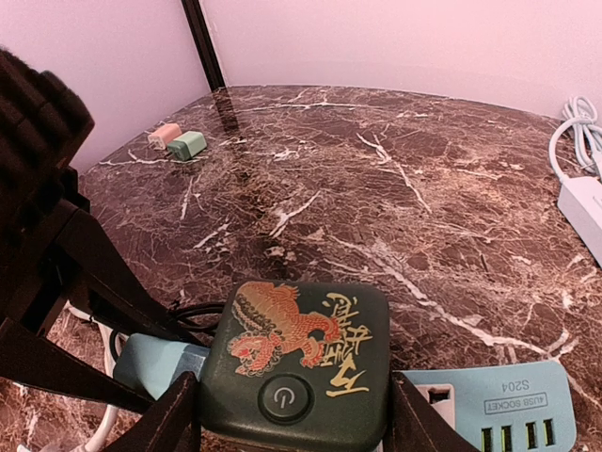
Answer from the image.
(1) Please report the distance between the lens and the point at (434, 152).
A: 21 inches
B: 13 inches
C: 35 inches
D: 8 inches
Solution: B
(2) Please report the distance between the lens and the point at (208, 149).
A: 17 inches
B: 33 inches
Solution: A
(3) Please report the distance between the lens and the point at (173, 406).
A: 3 inches
B: 5 inches
Solution: A
(4) Please report the distance between the lens and the point at (47, 421).
A: 9 inches
B: 7 inches
Solution: B
(5) Please report the distance between the lens and the point at (356, 325).
A: 4 inches
B: 8 inches
Solution: A
(6) Please report the distance between the lens and the point at (88, 350).
A: 8 inches
B: 5 inches
Solution: A
